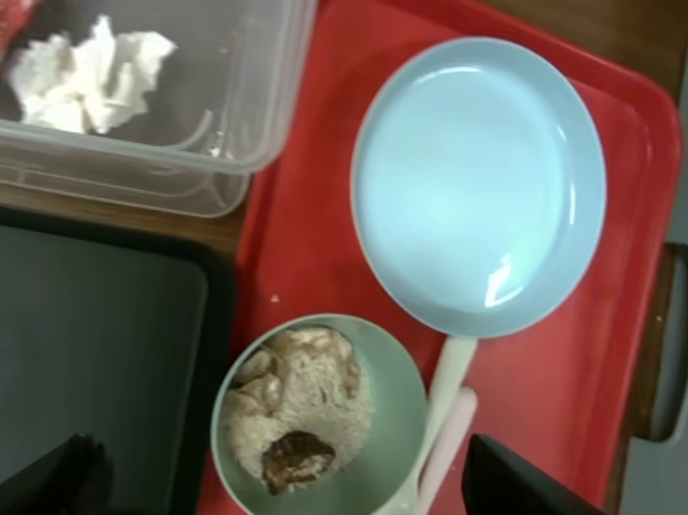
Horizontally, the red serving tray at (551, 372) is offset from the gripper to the right.
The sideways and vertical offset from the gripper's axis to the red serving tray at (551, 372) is 0.19 m right and 0.14 m down.
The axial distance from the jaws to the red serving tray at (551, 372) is 0.22 m.
